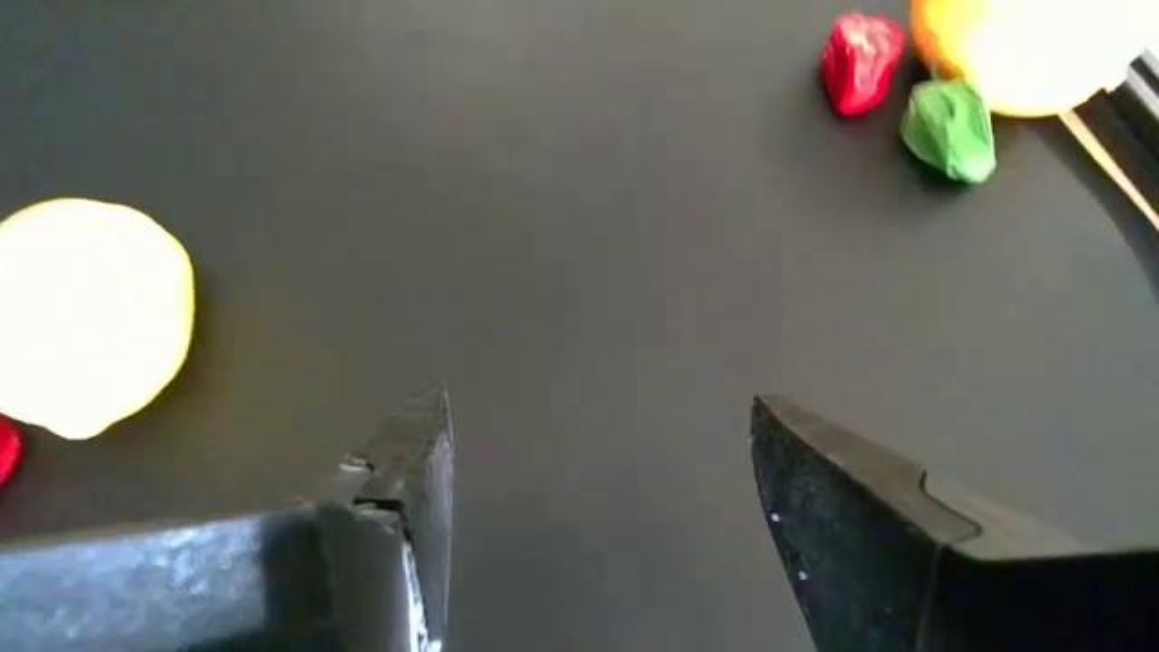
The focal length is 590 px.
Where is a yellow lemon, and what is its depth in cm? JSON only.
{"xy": [95, 265], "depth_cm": 16.3}
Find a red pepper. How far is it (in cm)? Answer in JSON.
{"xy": [862, 51], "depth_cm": 22.0}
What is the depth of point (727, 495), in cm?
17.9
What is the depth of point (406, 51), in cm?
24.6
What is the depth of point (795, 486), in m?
0.088
